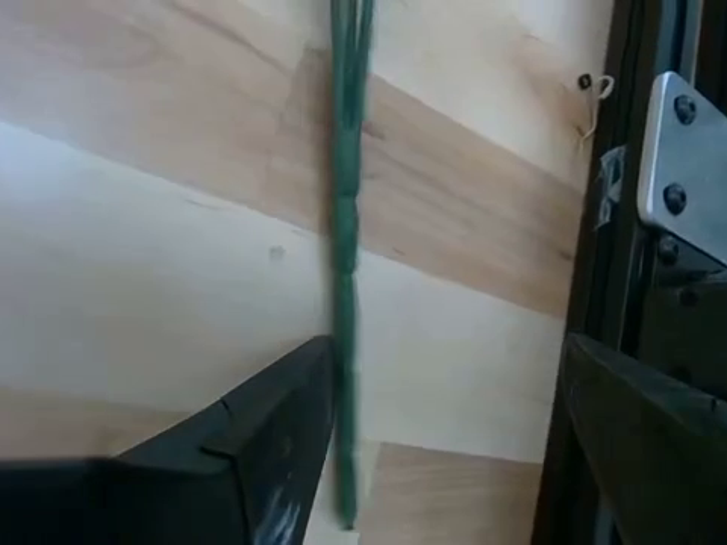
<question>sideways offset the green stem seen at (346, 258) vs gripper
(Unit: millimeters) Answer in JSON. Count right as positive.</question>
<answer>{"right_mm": -25}</answer>
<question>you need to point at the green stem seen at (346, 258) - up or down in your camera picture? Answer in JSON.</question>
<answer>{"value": "up"}</answer>
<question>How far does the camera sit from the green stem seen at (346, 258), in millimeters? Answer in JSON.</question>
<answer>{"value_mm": 116}</answer>
